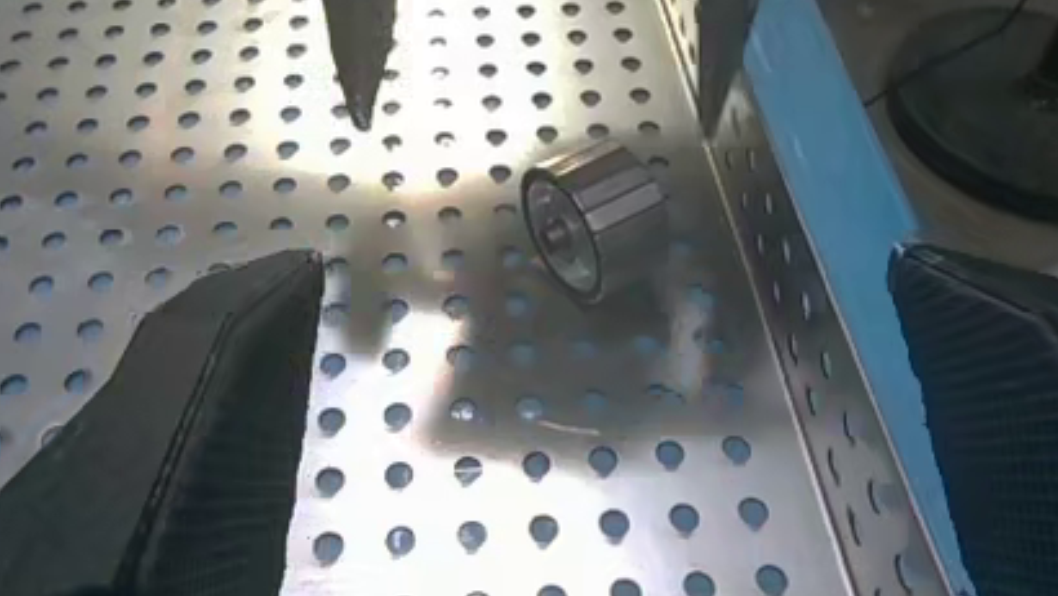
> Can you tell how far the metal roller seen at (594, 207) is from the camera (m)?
Its depth is about 0.233 m.
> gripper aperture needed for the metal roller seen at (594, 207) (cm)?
Somewhere near 3.3 cm.
